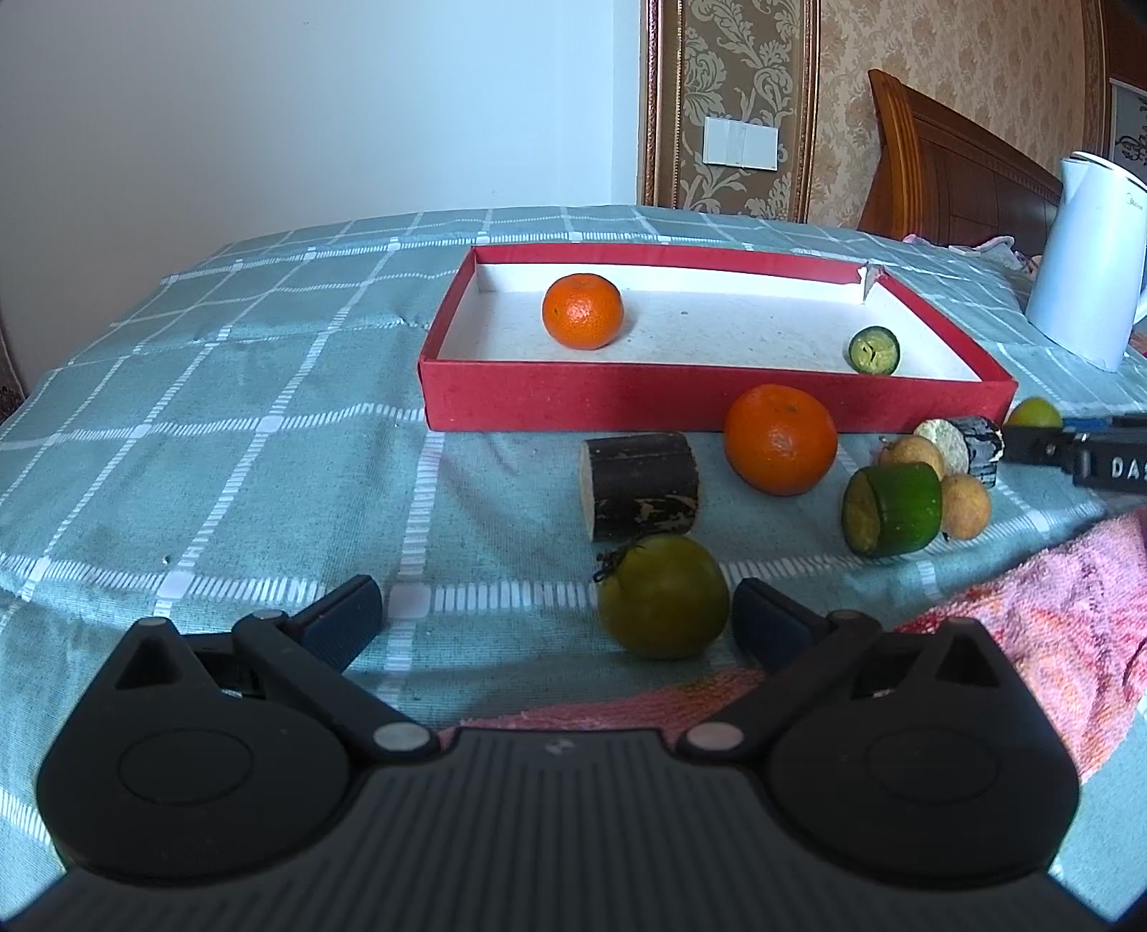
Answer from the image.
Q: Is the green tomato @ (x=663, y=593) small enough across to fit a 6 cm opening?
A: Yep
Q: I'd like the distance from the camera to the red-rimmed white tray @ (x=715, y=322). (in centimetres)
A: Maybe 32.3 cm.
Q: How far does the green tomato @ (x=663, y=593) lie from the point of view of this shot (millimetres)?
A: Somewhere near 125 mm.
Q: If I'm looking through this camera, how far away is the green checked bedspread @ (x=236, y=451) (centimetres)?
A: It's 21.6 cm away.
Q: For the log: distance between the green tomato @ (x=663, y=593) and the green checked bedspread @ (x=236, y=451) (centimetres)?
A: That's roughly 20.0 cm.
